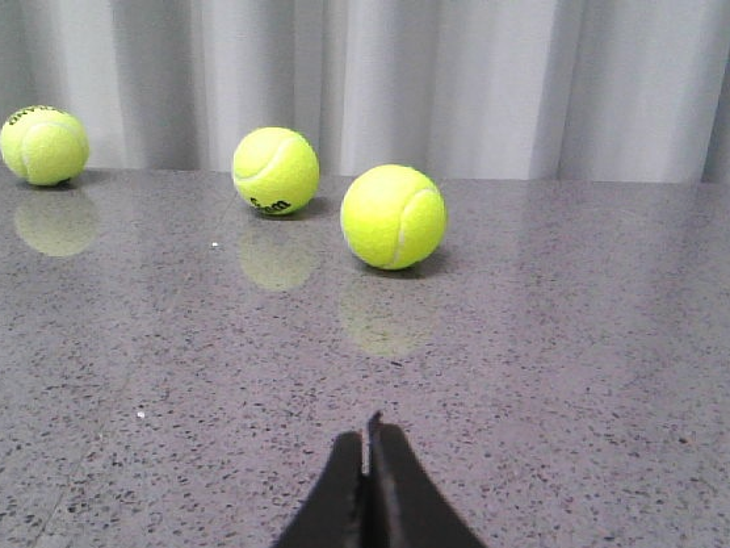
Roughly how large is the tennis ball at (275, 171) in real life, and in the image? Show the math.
Physical span ≈ 6.7 cm
Edges: (231, 171), (318, 171)
Span in pixels = 318 − 231 = 87 px
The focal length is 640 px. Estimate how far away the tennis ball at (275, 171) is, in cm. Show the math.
Depth = focal length × physical span / span in pixels = 640 × 6.7 / 87 = 49.3 cm
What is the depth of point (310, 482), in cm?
23.8
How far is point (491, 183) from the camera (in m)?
0.636
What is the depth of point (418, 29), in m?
0.603
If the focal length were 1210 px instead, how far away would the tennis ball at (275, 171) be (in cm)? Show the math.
Depth = focal length × physical span / span in pixels = 1210 × 6.7 / 87 = 93.2 cm
